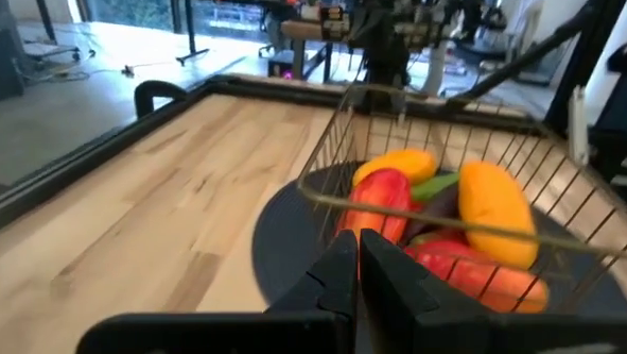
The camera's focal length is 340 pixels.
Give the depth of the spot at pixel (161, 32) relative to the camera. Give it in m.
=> Roughly 4.623 metres
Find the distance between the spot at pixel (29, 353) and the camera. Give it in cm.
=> Roughly 24.5 centimetres
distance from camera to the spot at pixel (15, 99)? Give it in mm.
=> Roughly 2936 millimetres
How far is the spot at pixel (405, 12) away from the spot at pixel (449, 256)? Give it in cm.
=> Roughly 40.3 centimetres
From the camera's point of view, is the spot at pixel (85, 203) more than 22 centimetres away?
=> Yes
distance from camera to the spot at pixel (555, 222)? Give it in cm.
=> Roughly 42.6 centimetres
